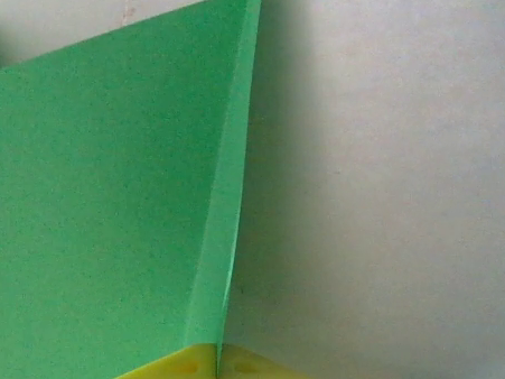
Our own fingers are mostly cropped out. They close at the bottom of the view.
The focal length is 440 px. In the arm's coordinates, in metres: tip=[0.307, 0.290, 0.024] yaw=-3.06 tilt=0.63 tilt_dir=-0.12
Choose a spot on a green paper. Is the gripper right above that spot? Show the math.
Green paper: pixel (56, 220)
Going straight down, the gripper lands at: (244, 340)
Error right in the picture ≈ -0.040 m
Error up in the picture ≈ 0.027 m
Picture right, in the arm's axes = (cos(yaw), sin(yaw)) = (cos(-3.06), sin(-3.06)) = (-0.997, -0.082)
Picture up, in the arm's axes = (-sin(yaw), cos(yaw)) = (0.082, -0.997)
Move = error right × picture right + error up × picture up = -0.040 × (-0.997, -0.082) + 0.027 × (0.082, -0.997) = (0.042, -0.024) m
Goal = tip + move = (0.307, 0.290) + (0.042, -0.024) = (0.349, 0.266) m
Distance to move = √(0.042² + (-0.024)²) = 0.048 m
Lined up (within 0.02 m)? 0.048 ≥ 0.02, so no
